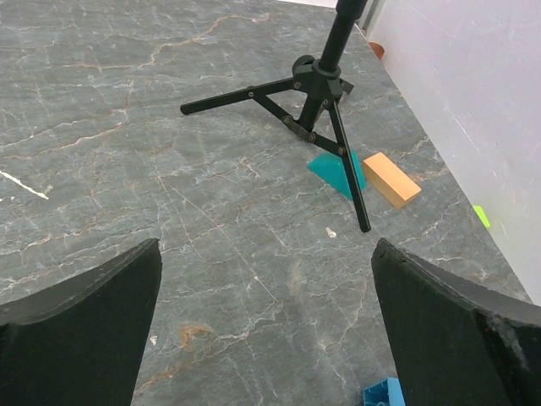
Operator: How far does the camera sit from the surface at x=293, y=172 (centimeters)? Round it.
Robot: 31 cm.
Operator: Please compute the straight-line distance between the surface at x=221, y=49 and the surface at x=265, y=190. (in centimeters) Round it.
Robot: 20 cm.
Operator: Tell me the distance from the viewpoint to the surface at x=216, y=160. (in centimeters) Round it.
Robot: 30 cm.
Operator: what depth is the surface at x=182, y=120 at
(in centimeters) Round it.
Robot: 32 cm.
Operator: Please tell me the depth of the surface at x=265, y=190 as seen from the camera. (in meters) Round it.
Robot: 0.29 m.
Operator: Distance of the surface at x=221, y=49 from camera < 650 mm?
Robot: Yes.
